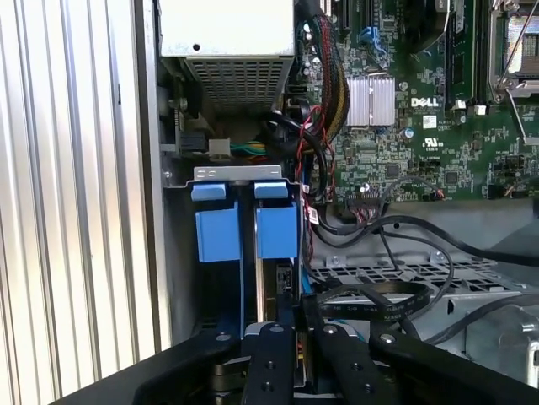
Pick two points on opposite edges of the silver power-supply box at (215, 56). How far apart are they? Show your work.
Real size: about 6.1 cm
Edges: (162, 56), (293, 56)
Size in pixels = 293 - 162 = 131 px
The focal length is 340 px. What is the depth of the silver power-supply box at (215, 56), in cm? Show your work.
Distance = focal length * real size / size in pixels = 340 * 6.1 / 131 = 15.8 cm
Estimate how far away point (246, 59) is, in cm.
15.8
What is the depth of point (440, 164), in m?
0.32
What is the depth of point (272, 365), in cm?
8.5
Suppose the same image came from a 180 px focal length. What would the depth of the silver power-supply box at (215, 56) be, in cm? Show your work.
Distance = focal length * real size / size in pixels = 180 * 6.1 / 131 = 8.4 cm
